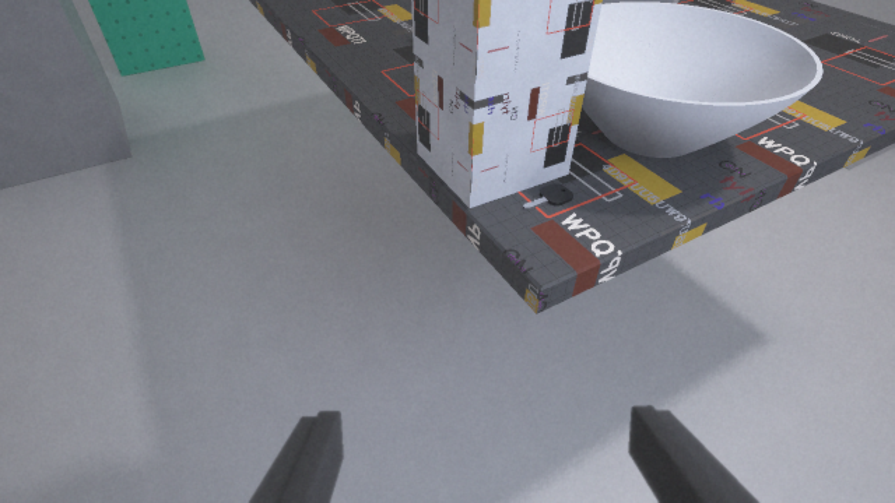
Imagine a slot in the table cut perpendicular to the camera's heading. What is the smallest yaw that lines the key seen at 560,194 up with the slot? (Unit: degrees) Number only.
32
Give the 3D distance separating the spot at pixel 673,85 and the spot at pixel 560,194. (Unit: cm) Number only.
22.7
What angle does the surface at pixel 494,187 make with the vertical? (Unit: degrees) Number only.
0
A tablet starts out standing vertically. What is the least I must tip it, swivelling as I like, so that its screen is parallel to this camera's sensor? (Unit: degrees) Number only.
43
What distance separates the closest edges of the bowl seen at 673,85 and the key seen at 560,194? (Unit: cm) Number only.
7.1
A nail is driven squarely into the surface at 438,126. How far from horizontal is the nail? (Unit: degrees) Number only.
0
